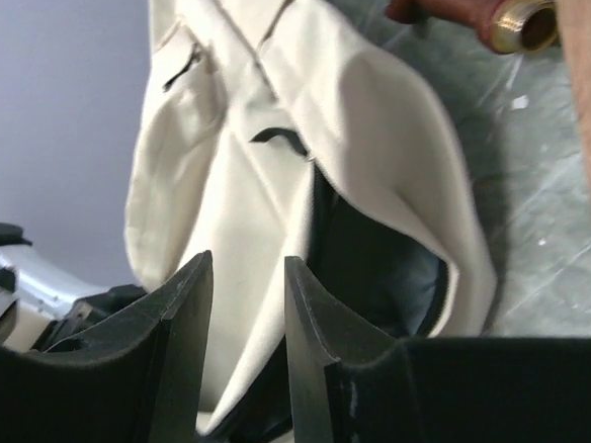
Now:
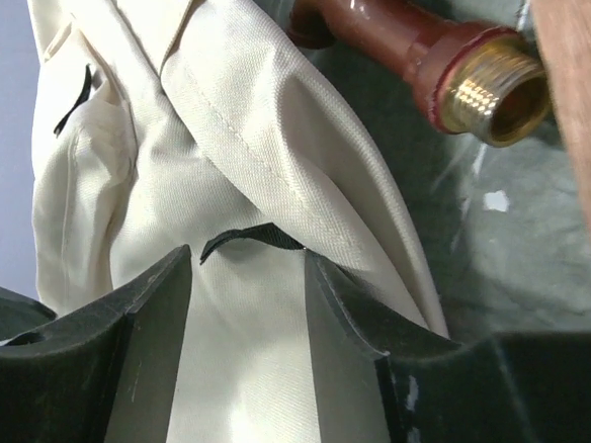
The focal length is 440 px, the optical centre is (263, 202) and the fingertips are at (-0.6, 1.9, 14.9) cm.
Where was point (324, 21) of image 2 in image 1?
[416, 1]
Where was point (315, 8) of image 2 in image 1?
out of view
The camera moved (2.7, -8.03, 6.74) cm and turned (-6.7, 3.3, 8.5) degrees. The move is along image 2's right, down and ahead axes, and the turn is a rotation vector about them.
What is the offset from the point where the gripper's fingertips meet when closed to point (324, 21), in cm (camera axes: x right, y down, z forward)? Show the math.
In image 1: (416, 1)
Lens distortion: small
Corrected for the turn = (416, 1) rotated by (6.7, -3.3, -8.5) degrees = (361, -81)
Parallax in y = -81 - 21 = -102 px
Pixels from centre = -81 - 202 = -283 px
Depth = (focal length * move down - pixels from centre * move ahead) / parallax = (440 * (-8.03) - (-283) * 6.74) / (-102) = (-3533.2 - (-1907.42)) / (-102) = -1625.78 / (-102) = 15.9 cm
Right of the camera = (x - centre x) * depth / focal length = (324 - 263) * 15.9 / 440 = 2.2 cm
Down from the camera = (y - centre y) * depth / focal length = (21 - 202) * 15.9 / 440 = -6.5 cm
Offset = (right, down, depth) - fingertips = (2.2, -6.5, 15.9) - (-0.6, 1.9, 14.9) = (2.8, -8.4, 1.0) cm
Between the fingers? no
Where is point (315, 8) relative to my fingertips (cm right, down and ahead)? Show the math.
In image 1: out of view, so can't triangulate
Estimated depth ≈ 15.5 cm
Right of the camera = (x - centre x) * depth / focal length = (315 - 263) * 15.5 / 440 = 1.8 cm
Down from the camera = (y - centre y) * depth / focal length = (8 - 202) * 15.5 / 440 = -6.8 cm
Offset = (right, down, depth) - fingertips = (1.8, -6.8, 15.5) - (-0.6, 1.9, 14.9) = (2.4, -8.7, 0.6) cm
Between the fingers? no
